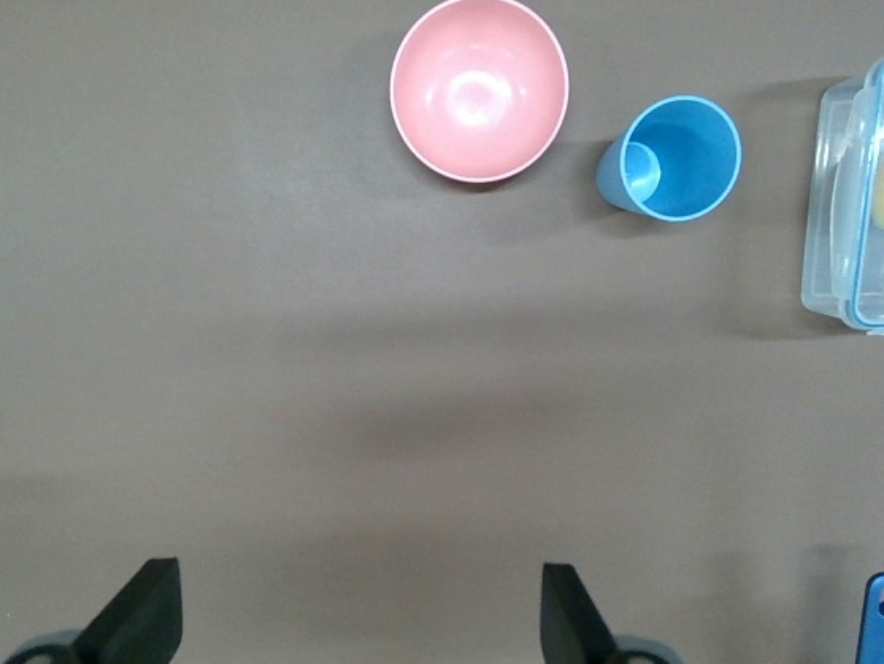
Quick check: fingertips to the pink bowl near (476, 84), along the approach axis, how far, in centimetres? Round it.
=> 36 cm
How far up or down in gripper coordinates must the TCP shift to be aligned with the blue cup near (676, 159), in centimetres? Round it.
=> Up 17 cm
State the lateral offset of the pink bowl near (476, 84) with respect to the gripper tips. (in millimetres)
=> Right 71 mm
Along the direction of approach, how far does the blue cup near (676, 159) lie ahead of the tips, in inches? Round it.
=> 14 in
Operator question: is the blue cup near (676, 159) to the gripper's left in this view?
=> Nope
